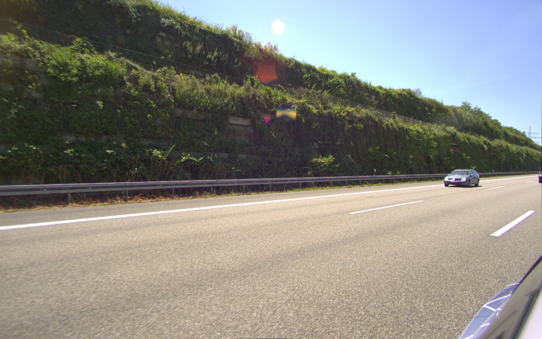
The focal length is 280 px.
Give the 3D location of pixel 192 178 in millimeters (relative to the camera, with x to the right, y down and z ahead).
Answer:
(-4355, 670, 16368)

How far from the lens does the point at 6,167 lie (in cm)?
1097

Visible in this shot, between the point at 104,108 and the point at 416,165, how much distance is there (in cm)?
3489

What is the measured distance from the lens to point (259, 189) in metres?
18.5

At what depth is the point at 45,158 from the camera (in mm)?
11652

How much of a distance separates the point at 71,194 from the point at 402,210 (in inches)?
482

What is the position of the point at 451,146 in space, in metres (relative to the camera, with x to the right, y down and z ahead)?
(31.16, -3.25, 47.33)

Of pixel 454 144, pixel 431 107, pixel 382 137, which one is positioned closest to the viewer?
pixel 382 137

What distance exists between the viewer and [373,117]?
103 ft

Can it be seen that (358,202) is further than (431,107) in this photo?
No

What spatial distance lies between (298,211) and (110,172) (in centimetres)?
959

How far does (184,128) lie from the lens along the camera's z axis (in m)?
16.4

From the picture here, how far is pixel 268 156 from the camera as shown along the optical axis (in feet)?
66.2

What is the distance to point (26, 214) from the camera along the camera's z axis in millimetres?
8319

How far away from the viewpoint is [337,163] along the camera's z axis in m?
25.1

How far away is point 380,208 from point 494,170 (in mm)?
67257

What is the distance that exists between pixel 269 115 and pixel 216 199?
34.9ft

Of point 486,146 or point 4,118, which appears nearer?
point 4,118

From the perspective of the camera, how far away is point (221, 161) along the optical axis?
1697cm

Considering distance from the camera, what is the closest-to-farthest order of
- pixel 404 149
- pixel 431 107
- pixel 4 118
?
pixel 4 118
pixel 404 149
pixel 431 107

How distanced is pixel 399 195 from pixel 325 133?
11.6 metres

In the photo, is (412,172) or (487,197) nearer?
(487,197)

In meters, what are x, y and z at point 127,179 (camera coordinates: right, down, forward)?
(-6.86, 0.61, 13.75)
